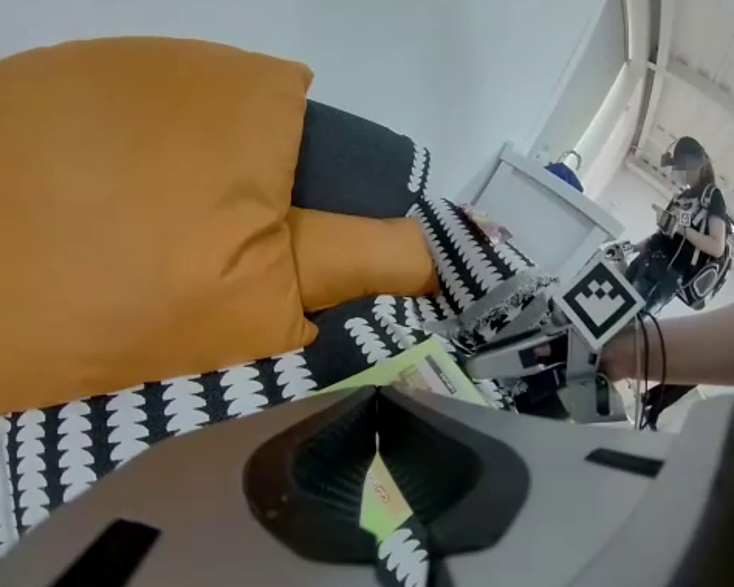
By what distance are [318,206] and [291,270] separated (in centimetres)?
16.3

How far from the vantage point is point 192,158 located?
0.153 metres

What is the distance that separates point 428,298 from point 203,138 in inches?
18.26

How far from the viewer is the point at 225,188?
179 mm

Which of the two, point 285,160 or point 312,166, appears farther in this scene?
point 312,166

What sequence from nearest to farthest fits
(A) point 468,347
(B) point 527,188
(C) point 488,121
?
(A) point 468,347, (C) point 488,121, (B) point 527,188

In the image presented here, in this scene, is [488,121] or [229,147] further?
[488,121]

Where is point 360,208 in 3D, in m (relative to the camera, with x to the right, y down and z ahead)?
(-0.014, -0.168, 0.442)

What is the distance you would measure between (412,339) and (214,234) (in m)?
0.321

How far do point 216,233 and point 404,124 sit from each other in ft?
1.691

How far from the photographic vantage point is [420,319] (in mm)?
448

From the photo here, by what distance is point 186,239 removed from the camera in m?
0.165

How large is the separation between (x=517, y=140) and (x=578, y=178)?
281mm

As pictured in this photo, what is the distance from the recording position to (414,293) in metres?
0.469

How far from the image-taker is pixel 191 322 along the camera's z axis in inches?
7.67

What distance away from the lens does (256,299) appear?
0.757 ft

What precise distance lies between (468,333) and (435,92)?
0.575 m

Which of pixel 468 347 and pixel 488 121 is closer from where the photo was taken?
pixel 468 347

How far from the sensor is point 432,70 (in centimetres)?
39.6

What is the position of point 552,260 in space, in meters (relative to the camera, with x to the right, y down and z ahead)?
(0.638, -0.104, 0.675)

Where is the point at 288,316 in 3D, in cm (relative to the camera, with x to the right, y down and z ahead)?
(-9.3, 2.8, 27.1)

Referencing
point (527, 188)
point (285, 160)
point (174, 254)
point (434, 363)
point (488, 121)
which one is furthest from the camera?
point (527, 188)

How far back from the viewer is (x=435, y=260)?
49.0 cm
